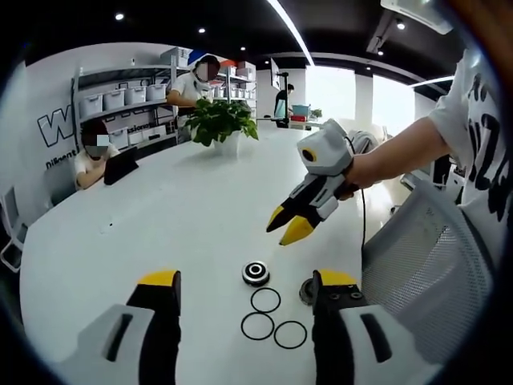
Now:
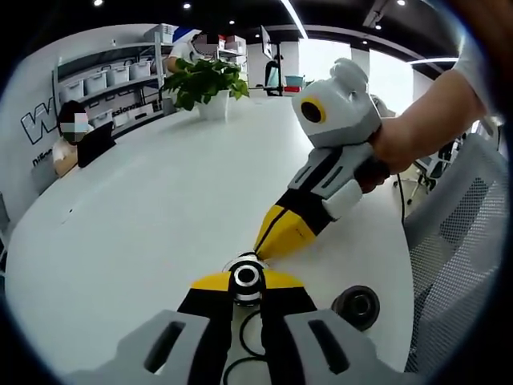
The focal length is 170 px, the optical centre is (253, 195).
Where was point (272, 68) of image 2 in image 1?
[280, 100]
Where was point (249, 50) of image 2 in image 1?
[258, 77]
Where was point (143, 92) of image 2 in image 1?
[156, 113]
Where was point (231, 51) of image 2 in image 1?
[241, 78]
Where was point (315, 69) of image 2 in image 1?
[321, 97]
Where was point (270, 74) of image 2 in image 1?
[278, 105]
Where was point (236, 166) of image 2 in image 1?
[248, 204]
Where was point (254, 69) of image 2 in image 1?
[262, 96]
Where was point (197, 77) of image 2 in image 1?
[215, 119]
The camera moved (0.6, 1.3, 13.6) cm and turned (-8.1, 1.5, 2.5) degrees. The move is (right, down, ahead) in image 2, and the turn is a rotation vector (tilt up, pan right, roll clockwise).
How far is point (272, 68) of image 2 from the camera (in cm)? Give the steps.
Match in image 1: (280, 100)
Lens distortion: too large to triangulate
Depth by eye ≈ 150.2 cm
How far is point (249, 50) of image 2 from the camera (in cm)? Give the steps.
Match in image 1: (258, 77)
Lens distortion: too large to triangulate
Depth by eye ≈ 393.1 cm
